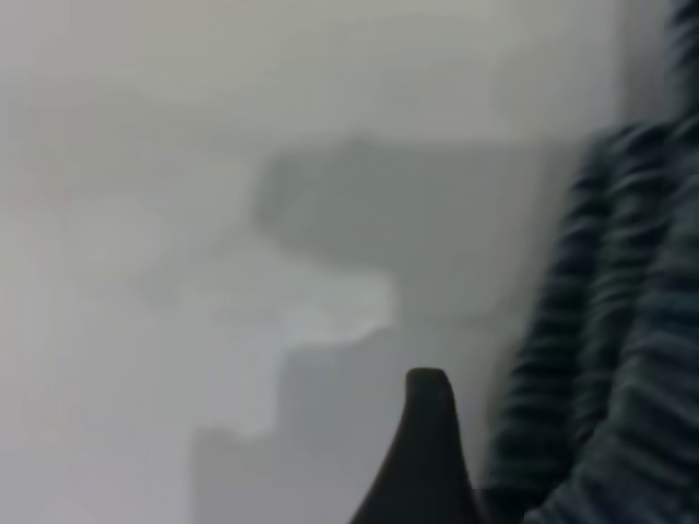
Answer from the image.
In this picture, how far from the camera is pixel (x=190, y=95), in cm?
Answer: roughly 16.1 centimeters
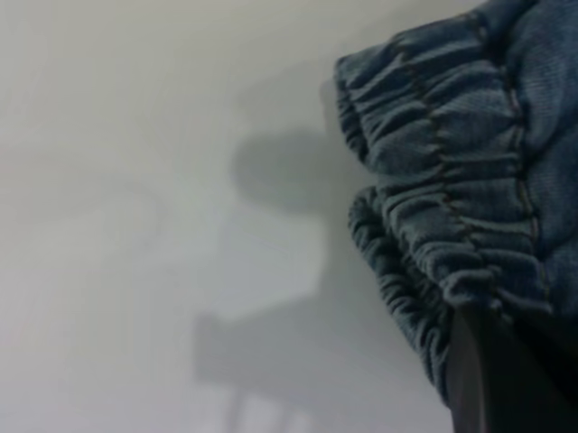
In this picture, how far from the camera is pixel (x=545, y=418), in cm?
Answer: roughly 8.3 centimeters
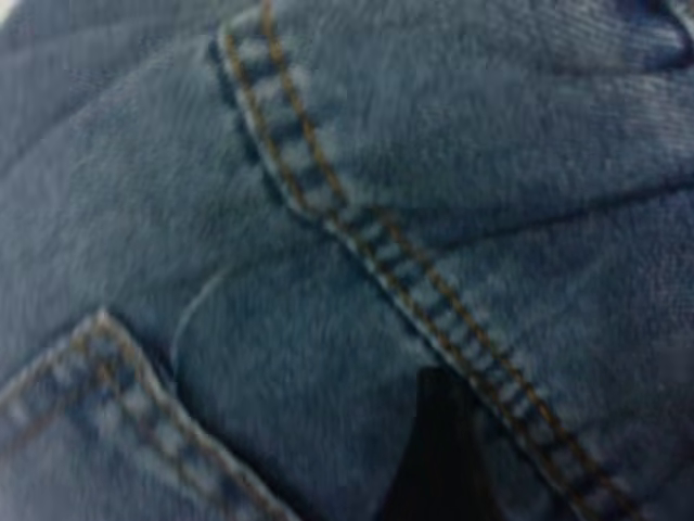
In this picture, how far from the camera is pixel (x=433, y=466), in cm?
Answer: roughly 9.2 centimeters
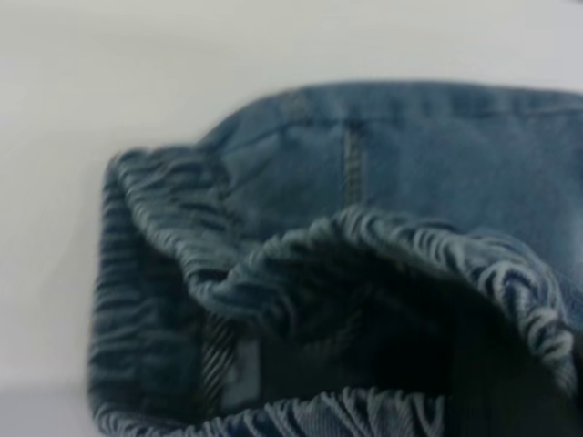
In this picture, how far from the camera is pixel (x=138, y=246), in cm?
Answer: roughly 24.0 centimeters
